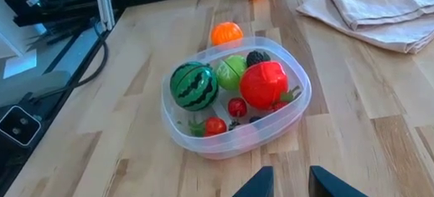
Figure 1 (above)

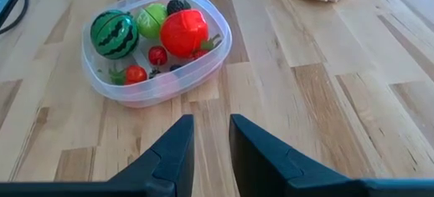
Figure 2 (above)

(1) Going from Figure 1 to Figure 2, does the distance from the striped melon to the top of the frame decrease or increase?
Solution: decrease
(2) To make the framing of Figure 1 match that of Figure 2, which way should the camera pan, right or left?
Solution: right
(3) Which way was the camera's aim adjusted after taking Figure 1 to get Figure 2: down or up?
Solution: down
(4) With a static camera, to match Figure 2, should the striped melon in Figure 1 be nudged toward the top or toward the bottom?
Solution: toward the top
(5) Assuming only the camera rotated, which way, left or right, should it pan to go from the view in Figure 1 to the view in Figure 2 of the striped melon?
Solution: right
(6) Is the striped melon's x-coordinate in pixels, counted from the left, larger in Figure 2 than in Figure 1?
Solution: no
